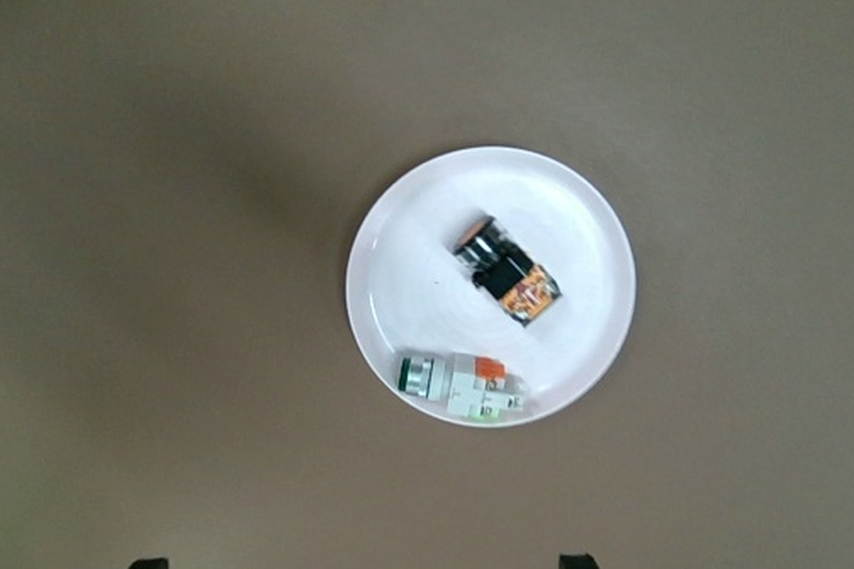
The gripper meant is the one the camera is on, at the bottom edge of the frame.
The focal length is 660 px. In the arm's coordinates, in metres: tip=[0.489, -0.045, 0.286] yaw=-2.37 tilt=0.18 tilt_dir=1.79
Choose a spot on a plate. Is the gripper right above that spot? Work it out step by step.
Plate: at (413, 299)
Where the gripper would land: (428, 303)
Gap right in the picture ~ -0.010 m
Gap up in the picture ~ 0.003 m
Picture right, in the arm's axes = (cos(yaw), sin(yaw)) = (cos(-2.37), sin(-2.37)) = (-0.717, -0.697)
Picture up, in the arm's axes = (-sin(yaw), cos(yaw)) = (0.697, -0.717)
Move = gap right * picture right + gap up * picture up = -0.010 * (-0.717, -0.697) + 0.003 * (0.697, -0.717) = (0.009, 0.005) m
New position = tip + move = (0.489, -0.045) + (0.009, 0.005) = (0.498, -0.040) m
Distance to move = sqrt(0.009**2 + 0.005**2) = 0.010 m
Lined up (within 0.02 m)? 0.010 < 0.02, so yes
